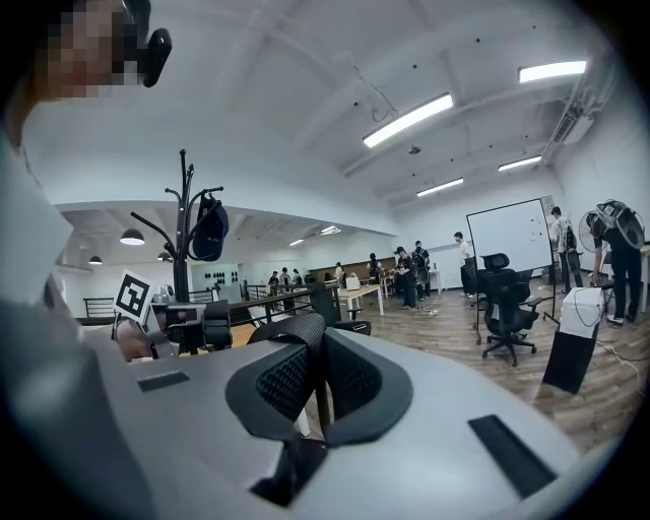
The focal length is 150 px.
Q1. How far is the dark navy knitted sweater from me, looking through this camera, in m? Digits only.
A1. not in this picture

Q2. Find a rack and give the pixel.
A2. x=184, y=245

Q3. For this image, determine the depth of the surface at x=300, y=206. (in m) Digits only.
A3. 2.39

